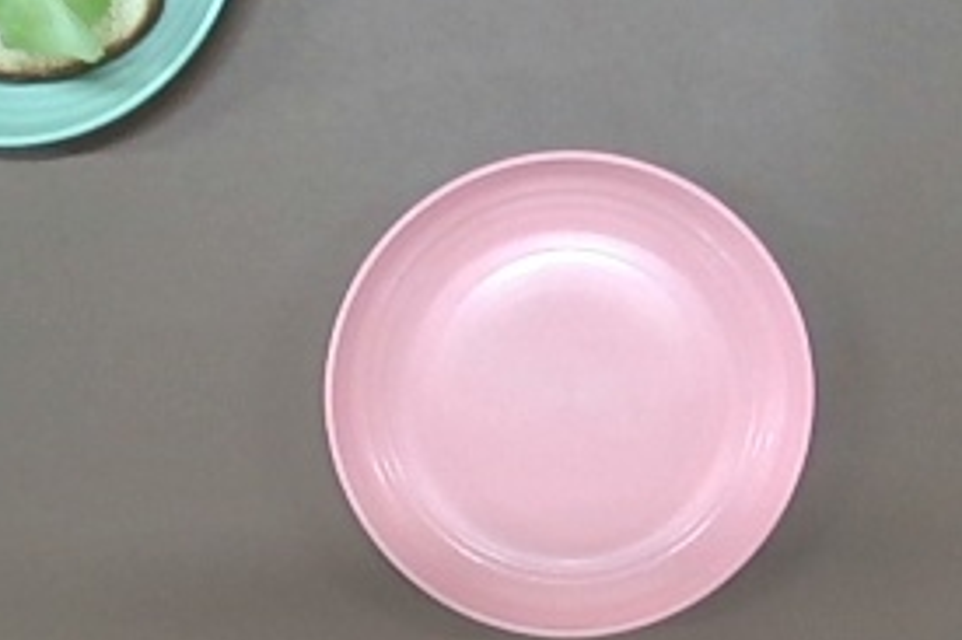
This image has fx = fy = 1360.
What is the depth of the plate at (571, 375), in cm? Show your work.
Actual size ≈ 19.6 cm
Edges: (327, 393), (813, 393)
Size in pixels = 813 - 327 = 486 px
Depth = focal length × actual size / size in pixels = 1360 × 19.6 / 486 = 54.8 cm
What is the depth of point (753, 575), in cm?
58.2
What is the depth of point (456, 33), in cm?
55.0
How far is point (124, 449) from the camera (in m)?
0.575
